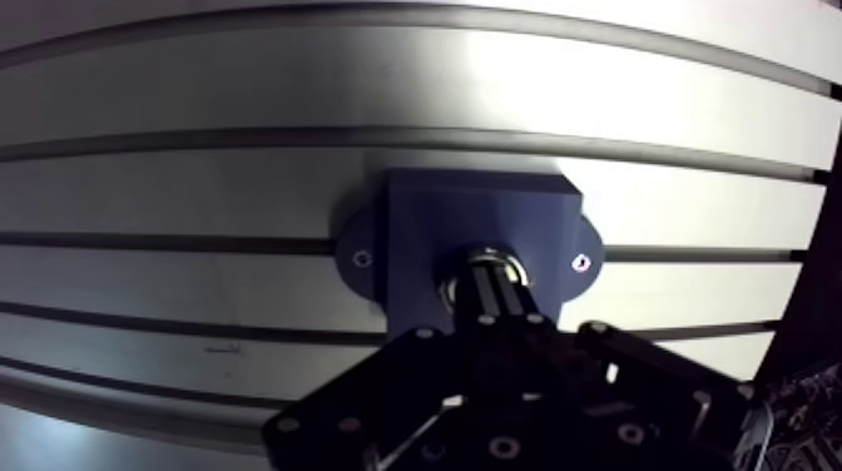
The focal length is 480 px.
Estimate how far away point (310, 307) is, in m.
0.23
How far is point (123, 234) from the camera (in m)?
0.21
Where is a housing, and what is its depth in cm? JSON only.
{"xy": [476, 207], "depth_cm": 17.8}
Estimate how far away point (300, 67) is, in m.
0.18
